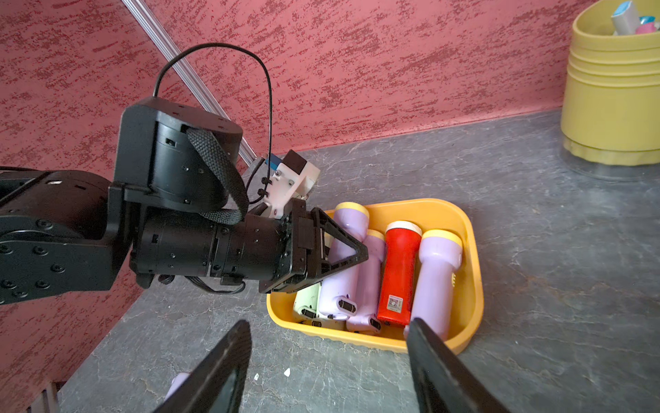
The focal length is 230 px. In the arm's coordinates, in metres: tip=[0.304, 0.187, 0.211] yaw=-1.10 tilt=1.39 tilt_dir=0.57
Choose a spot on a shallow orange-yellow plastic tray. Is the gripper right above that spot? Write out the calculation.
Shallow orange-yellow plastic tray: at (473, 286)
Where the gripper would land: below the picture
Offset right in the picture ~ 0.078 m
Offset up in the picture ~ 0.082 m
Picture right, in the arm's axes = (cos(yaw), sin(yaw)) = (cos(-1.10), sin(-1.10)) = (0.454, -0.891)
Picture up, in the arm's axes = (-sin(yaw), cos(yaw)) = (0.891, 0.454)
Move = offset right * picture right + offset up * picture up = 0.078 * (0.454, -0.891) + 0.082 * (0.891, 0.454) = (0.108, -0.032) m
Target = tip + move = (0.304, 0.187) + (0.108, -0.032) = (0.412, 0.155) m
Distance to move = sqrt(0.108**2 + (-0.032)**2) = 0.113 m
Lined up (within 0.02 m)? 0.113 >= 0.02, so no
